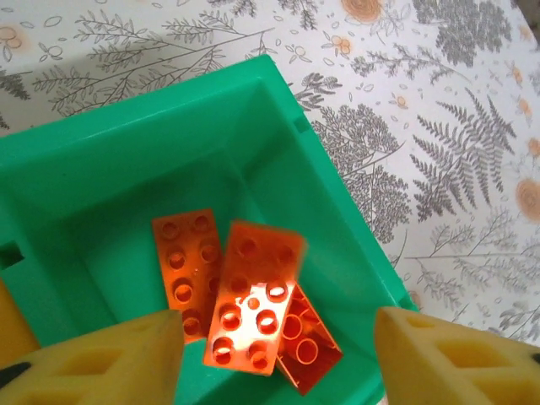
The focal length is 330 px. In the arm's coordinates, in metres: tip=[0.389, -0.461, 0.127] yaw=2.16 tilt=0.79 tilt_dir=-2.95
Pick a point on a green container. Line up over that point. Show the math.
Green container: pixel (101, 160)
Spot straight below the gripper: (234, 312)
Error right in the image ~ -0.057 m
Error up in the image ~ 0.060 m
Image right, in the arm's axes = (cos(yaw), sin(yaw)) = (cos(2.16), sin(2.16)) = (-0.556, 0.831)
Image up, in the arm's axes = (-sin(yaw), cos(yaw)) = (-0.831, -0.556)
Move = error right * image right + error up * image up = -0.057 * (-0.556, 0.831) + 0.060 * (-0.831, -0.556) = (-0.018, -0.081) m
New position = tip + move = (0.389, -0.461) + (-0.018, -0.081) = (0.371, -0.542) m
Length of the move = sqrt((-0.018)**2 + (-0.081)**2) = 0.083 m
Lined up to begin with (within 0.02 m)? 0.083 >= 0.02, so no
